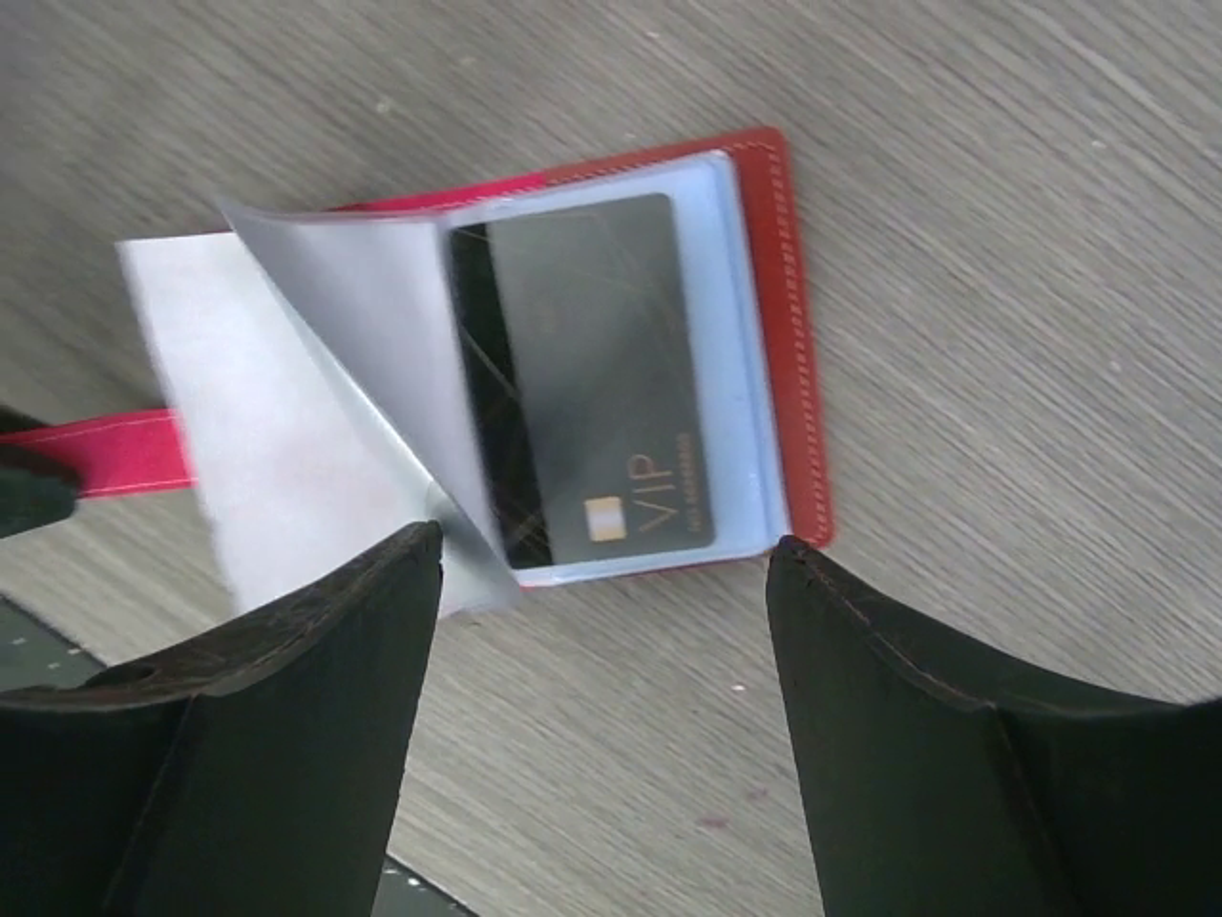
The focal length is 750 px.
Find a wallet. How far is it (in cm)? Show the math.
Location: (655, 314)
Endpoints: (31, 448), (814, 341)
Apparent span = √((814 - 31)² + (448 - 341)²) = 790 px
Real span ≈ 18.8 cm
Distance from the camera = focal length · real span / apparent span = 750 · 18.8 / 790 = 17.8 cm
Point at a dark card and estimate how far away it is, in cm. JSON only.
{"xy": [617, 505], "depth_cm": 18.6}
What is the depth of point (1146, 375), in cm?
18.4
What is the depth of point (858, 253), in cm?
18.2
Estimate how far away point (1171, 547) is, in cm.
19.2
